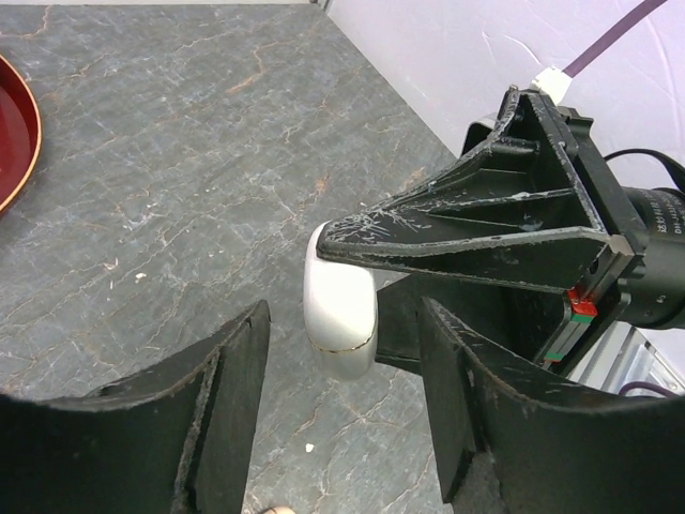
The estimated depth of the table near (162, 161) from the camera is 43 centimeters.
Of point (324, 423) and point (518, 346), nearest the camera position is point (518, 346).
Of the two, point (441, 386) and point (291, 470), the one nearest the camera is point (441, 386).
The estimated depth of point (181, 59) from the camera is 51 centimeters.
